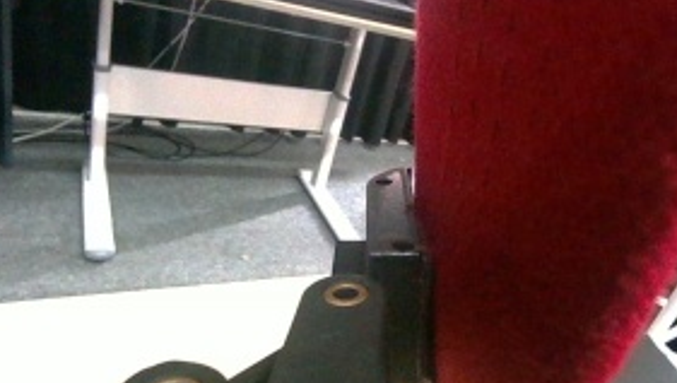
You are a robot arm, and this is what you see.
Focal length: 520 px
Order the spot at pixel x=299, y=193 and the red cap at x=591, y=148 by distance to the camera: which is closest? red cap at x=591, y=148
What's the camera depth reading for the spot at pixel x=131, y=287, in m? 1.289
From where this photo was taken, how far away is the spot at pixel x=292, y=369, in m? 0.060
